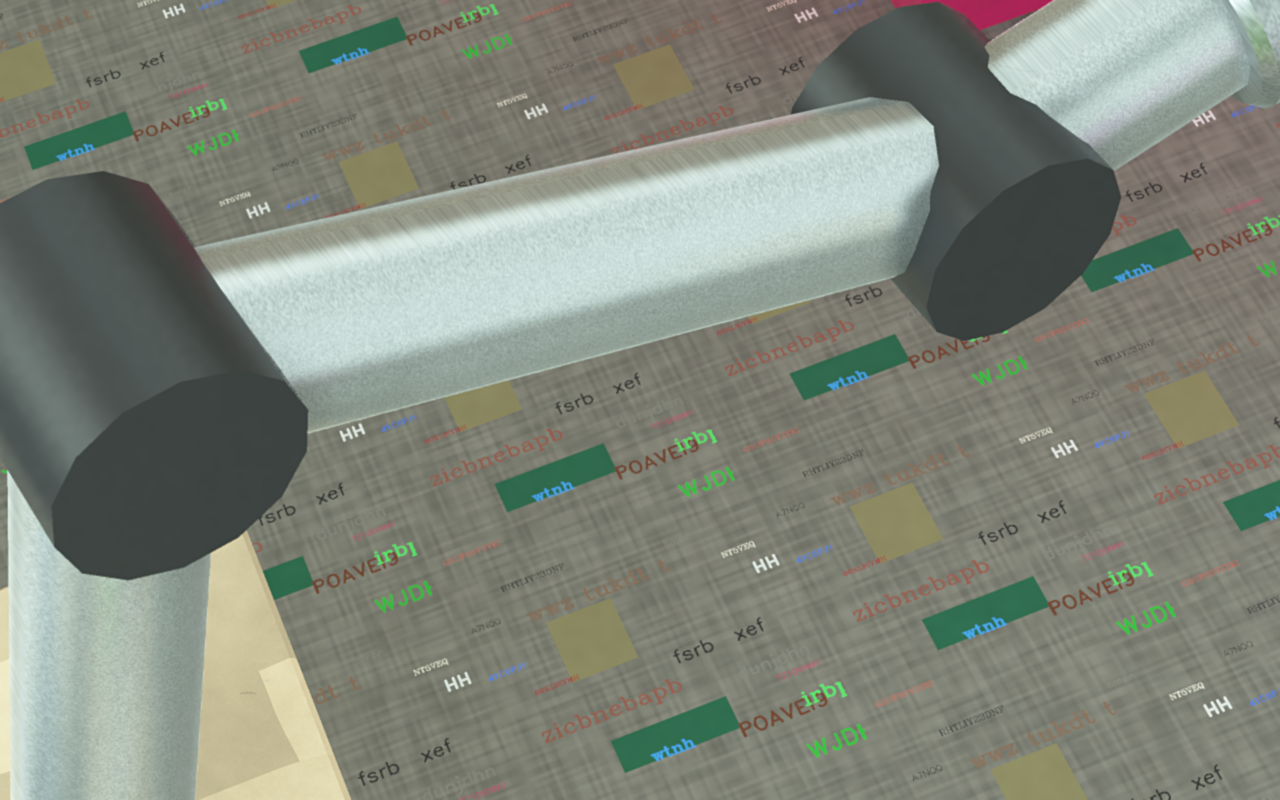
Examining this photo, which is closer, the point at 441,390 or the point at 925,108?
the point at 441,390

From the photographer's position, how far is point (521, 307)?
632 millimetres

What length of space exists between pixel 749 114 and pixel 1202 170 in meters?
0.307

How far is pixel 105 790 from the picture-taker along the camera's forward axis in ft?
2.188

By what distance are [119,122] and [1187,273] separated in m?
0.741

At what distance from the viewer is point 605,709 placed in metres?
1.850

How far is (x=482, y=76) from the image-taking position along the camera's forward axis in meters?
2.152

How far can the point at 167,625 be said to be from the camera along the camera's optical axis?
63.4cm

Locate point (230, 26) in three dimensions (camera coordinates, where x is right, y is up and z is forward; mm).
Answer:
(-291, 265, 2200)

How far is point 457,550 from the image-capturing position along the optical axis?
192.5cm

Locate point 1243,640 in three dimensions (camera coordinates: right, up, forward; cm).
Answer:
(35.9, -14.3, 184.1)

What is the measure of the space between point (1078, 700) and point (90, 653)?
1.257m

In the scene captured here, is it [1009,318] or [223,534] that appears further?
[1009,318]

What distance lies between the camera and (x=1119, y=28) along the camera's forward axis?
70.9cm

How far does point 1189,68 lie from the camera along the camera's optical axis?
28.00 inches

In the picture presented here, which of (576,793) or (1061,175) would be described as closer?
(1061,175)

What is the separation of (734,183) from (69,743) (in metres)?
0.185

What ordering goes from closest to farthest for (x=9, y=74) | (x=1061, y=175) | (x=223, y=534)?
(x=223, y=534)
(x=1061, y=175)
(x=9, y=74)

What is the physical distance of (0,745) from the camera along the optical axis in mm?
1035

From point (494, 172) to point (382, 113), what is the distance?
9.9 centimetres

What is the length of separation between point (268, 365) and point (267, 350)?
0.050ft

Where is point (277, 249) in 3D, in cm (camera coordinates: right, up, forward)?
(-7.2, 3.0, 61.1)

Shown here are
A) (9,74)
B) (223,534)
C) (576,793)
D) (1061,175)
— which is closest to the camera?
(223,534)
